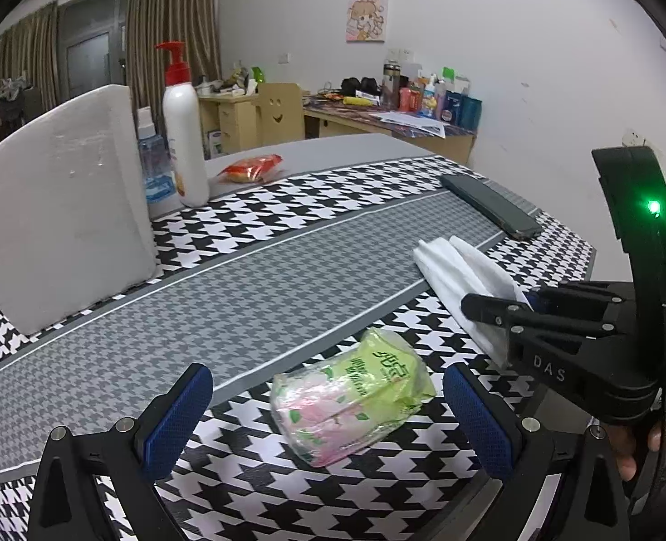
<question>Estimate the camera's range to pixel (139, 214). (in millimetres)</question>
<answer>Around 186 mm</answer>
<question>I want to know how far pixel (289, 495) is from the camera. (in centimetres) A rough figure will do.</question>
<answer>Around 10 cm</answer>
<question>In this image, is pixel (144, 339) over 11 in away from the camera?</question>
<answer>Nope</answer>
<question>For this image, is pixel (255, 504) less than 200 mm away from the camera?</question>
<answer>Yep</answer>
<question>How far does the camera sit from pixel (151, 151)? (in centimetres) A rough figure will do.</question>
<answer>Around 27 cm</answer>
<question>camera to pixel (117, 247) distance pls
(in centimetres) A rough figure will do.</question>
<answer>Around 17 cm</answer>
